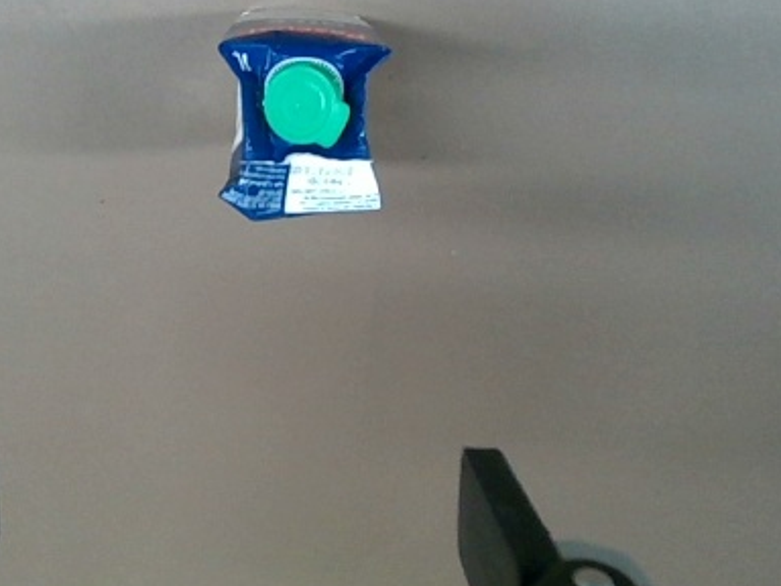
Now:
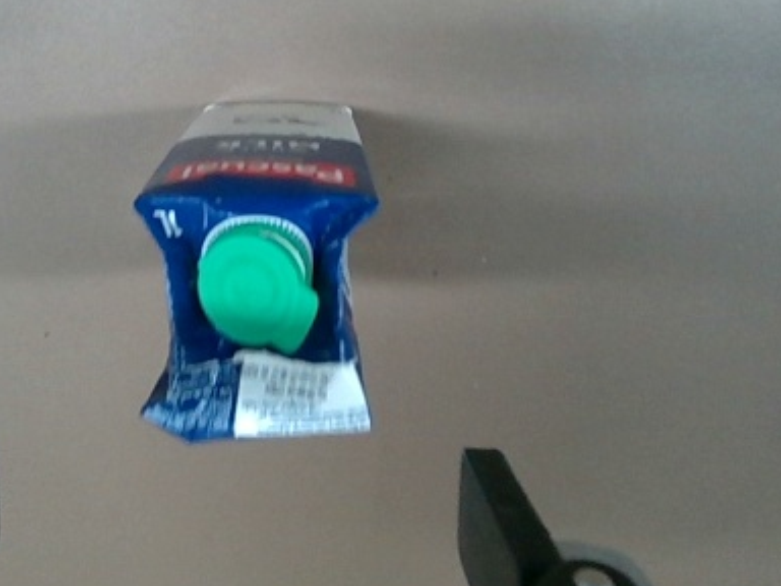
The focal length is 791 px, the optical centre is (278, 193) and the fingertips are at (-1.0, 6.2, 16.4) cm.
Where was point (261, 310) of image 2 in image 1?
[308, 119]
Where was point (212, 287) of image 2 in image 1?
[273, 104]
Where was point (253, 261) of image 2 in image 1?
[303, 86]
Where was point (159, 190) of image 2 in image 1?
[235, 39]
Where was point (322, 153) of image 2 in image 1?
[347, 27]
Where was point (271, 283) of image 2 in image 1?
[316, 100]
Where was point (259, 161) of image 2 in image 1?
[304, 27]
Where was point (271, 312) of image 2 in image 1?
[315, 120]
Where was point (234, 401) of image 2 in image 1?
[285, 191]
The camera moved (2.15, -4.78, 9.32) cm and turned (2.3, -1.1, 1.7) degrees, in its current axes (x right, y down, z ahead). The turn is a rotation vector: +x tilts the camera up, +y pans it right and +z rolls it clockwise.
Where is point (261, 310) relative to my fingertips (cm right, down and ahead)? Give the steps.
Match in image 1: (308, 119)
Lens distortion: small
Without the rotation = (308, 119) rotated by (-2.3, 1.1, -1.7) degrees = (321, 150)
Disparity in y = 150 − 310 = -160 px
Pixels from centre = 150 − 193 = -43 px
Depth = (focal length × move down − pixels from centre × move ahead) / disparity = (791 × (-4.78) − (-43) × 9.32) / (-160) = (-3780.98 − (-400.76)) / (-160) = -3380.22 / (-160) = 21.1 cm
Right of the camera = (x − centre x) × depth / focal length = (261 − 278) × 21.1 / 791 = -0.5 cm
Down from the camera = (y − centre y) × depth / focal length = (310 − 193) × 21.1 / 791 = 3.1 cm
From the fingertips = (right, down, depth) − fingertips = (-0.5, 3.1, 21.1) − (-1.0, 6.2, 16.4) = (0.5, -3.1, 4.7) cm
Is that point where the fingertips would close? no
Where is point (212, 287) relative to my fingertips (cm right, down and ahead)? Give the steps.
Match in image 1: (273, 104)
Lens distortion: small
Without the rotation = (273, 104) rotated by (-2.3, 1.1, -1.7) degrees = (286, 136)
Disparity in y = 136 − 287 = -151 px
Pixels from centre = 136 − 193 = -57 px
Depth = (focal length × move down − pixels from centre × move ahead) / disparity = (791 × (-4.78) − (-57) × 9.32) / (-151) = (-3780.98 − (-531.24)) / (-151) = -3249.74 / (-151) = 21.5 cm
Right of the camera = (x − centre x) × depth / focal length = (212 − 278) × 21.5 / 791 = -1.8 cm
Down from the camera = (y − centre y) × depth / focal length = (287 − 193) × 21.5 / 791 = 2.6 cm
From the fingertips = (right, down, depth) − fingertips = (-1.8, 2.6, 21.5) − (-1.0, 6.2, 16.4) = (-0.8, -3.6, 5.1) cm
Is that point where the fingertips would close? no
